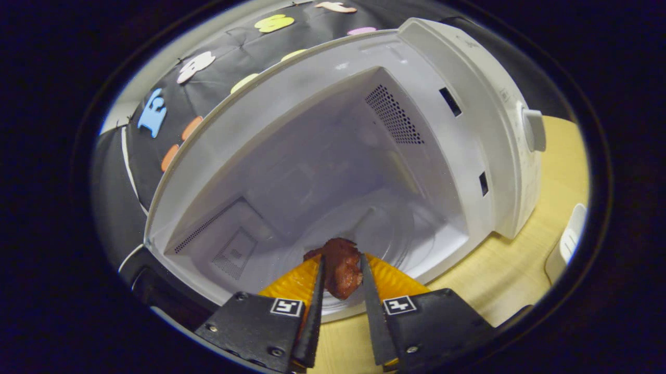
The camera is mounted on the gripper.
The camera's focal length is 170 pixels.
**How far do you reckon the surface at (431, 261) is from the food seen at (341, 266)? Roughly is fine.**
My estimate is 4 in.

**Estimate how far the surface at (468, 167) lies from the surface at (430, 119) in the physical scene. Roughly is fine.**
Estimated: 2 in.

**Based on this photo, what's the distance between the surface at (371, 293) and the surface at (409, 95)? Roughly is fine.**
I get 5 in.

**What's the range from the camera to the surface at (409, 95)? Roughly is fine.**
Its depth is about 3 in.

**Report the point-to-point distance between the surface at (434, 136) and the surface at (216, 99). Roughly is fine.**
Around 29 in, point to point.

**How far away does the food seen at (341, 266) sit from the point where this was shot? Roughly is fine.**
Around 5 in.

**Looking at this photo, what's the depth of the surface at (430, 119)? Roughly is fine.**
Maybe 3 in.

**ok so the surface at (216, 99) and the surface at (468, 167), which one is further away from the camera in this shot**
My answer is the surface at (216, 99).

